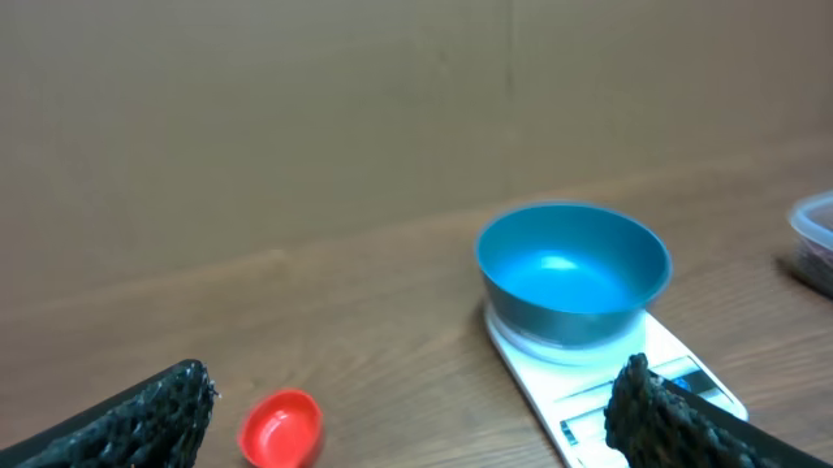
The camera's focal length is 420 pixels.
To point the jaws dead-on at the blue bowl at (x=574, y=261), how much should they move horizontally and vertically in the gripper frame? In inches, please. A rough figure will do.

right: 7 inches and down: 6 inches

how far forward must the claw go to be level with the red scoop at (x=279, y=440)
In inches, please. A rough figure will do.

around 7 inches

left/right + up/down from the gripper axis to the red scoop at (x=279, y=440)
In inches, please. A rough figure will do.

left: 5 inches and down: 9 inches

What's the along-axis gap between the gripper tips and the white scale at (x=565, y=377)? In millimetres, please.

around 201 millimetres

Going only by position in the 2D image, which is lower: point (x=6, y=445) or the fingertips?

point (x=6, y=445)

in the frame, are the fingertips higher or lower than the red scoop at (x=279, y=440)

higher

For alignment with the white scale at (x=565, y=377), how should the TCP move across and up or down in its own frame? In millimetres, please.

right: 127 millimetres and down: 198 millimetres

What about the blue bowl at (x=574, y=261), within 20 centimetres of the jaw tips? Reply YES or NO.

NO

